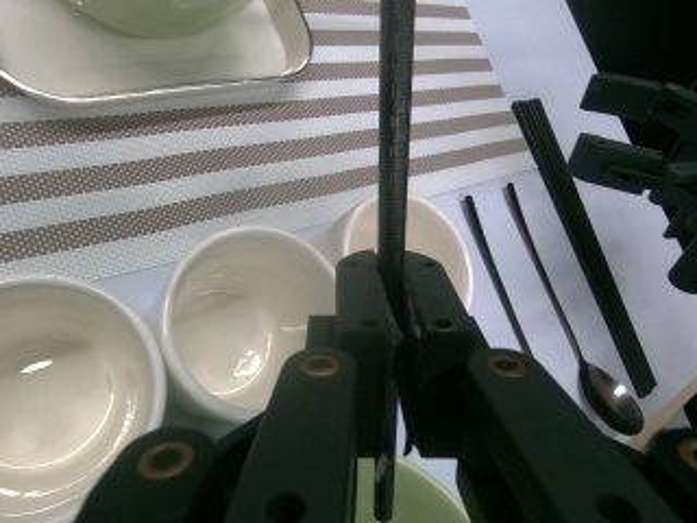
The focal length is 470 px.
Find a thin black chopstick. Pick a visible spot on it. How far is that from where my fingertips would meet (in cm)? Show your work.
Where the fingertips would meet: at (380, 292), depth ~ 11.4 cm
Thin black chopstick: at (528, 110), depth ~ 36.6 cm
Ahead = object depth - fingertip depth = 36.6 - 11.4 = 25.2 cm
Right of the fingertips ~ 13.6 cm
Down from the fingertips ~ -12.5 cm
Total distance = sqrt(ahead**2 + right**2 + down**2) = sqrt(25.2**2 + 13.6**2 + (-12.5)**2) = 31.2 cm
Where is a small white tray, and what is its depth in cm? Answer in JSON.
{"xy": [79, 64], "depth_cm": 20.5}
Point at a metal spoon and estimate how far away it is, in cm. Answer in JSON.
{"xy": [613, 404], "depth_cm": 31.2}
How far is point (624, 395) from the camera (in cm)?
32.0
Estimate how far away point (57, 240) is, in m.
0.186
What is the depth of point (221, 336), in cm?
20.2
